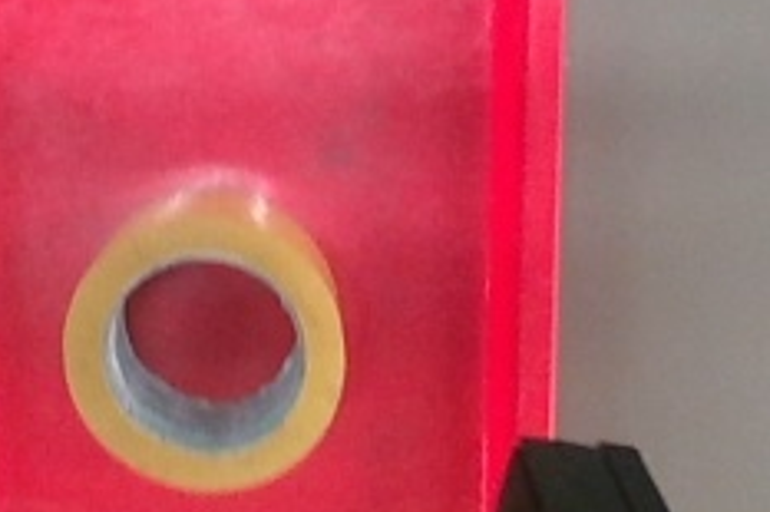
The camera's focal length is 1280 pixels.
To retreat from the tape, should a gripper at the image's centre head left or right in the picture?
Answer:
right
Say the tape is blown rightward. Does it drift toward the middle or the edge of the image?
Answer:
the middle
